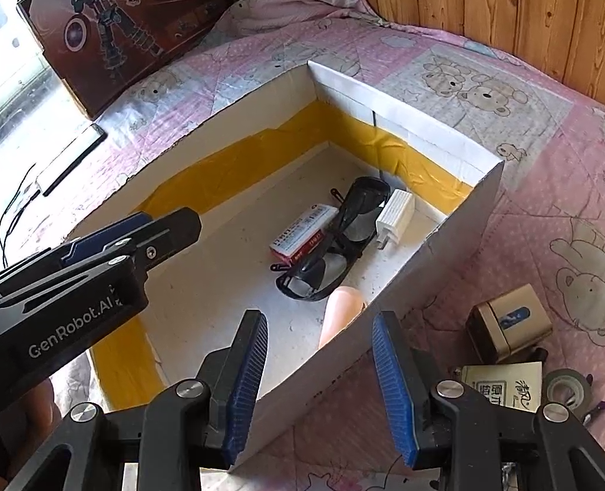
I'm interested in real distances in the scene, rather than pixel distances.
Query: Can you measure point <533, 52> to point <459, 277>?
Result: 15.7 in
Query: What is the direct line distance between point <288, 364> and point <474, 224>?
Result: 7.5 in
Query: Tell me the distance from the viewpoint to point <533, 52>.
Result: 16.2 in
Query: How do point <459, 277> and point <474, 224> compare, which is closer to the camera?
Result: point <474, 224>
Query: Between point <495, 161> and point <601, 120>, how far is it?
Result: 12.6 in
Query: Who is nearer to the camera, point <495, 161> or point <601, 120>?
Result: point <495, 161>
